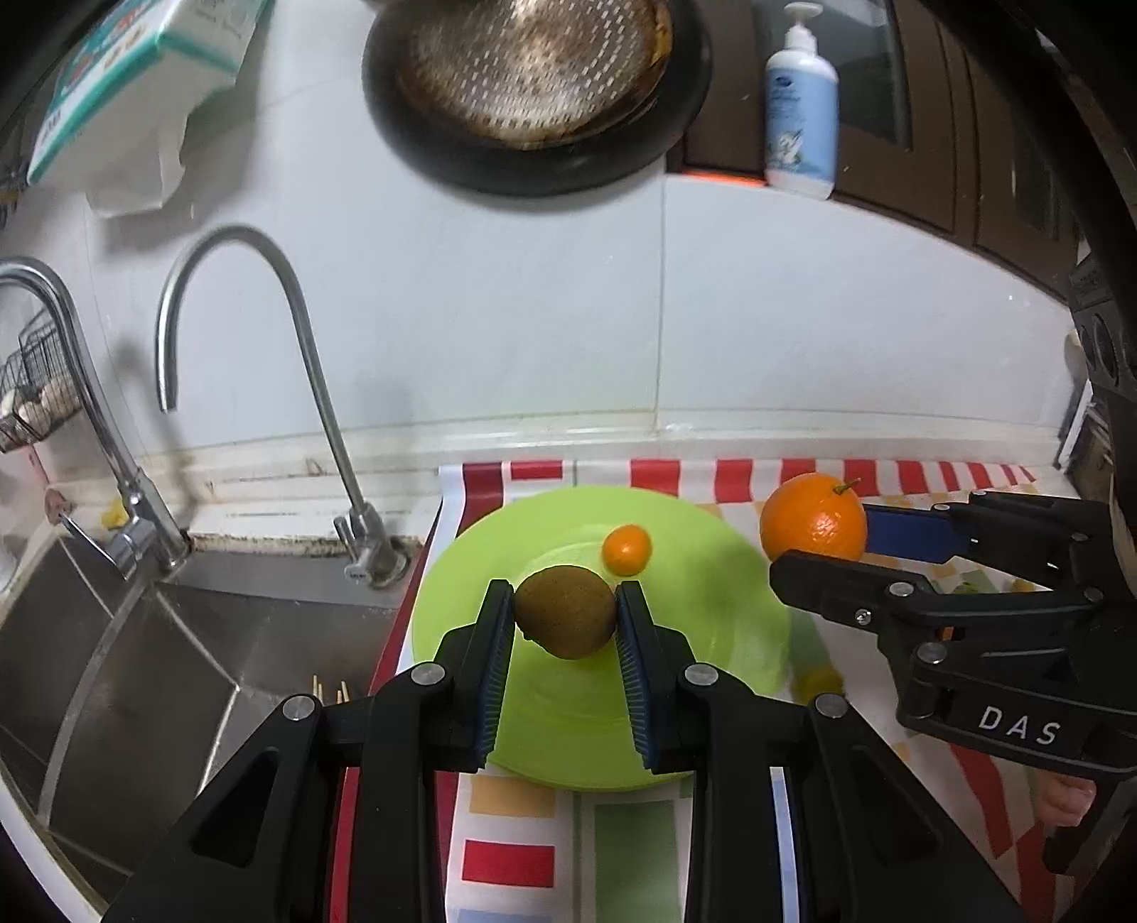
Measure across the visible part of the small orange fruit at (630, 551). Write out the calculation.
True size ≈ 3.2 cm
Endpoints: (601, 551), (651, 551)
Size in pixels = 651 - 601 = 50 px
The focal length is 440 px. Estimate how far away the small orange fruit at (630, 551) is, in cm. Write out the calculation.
Distance = focal length · true size / size in pixels = 440 · 3.2 / 50 = 28.2 cm
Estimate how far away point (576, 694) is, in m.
0.212
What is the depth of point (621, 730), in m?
0.190
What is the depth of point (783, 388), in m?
0.334
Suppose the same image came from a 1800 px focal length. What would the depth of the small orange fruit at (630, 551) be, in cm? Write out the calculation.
Distance = focal length · true size / size in pixels = 1800 · 3.2 / 50 = 115.2 cm
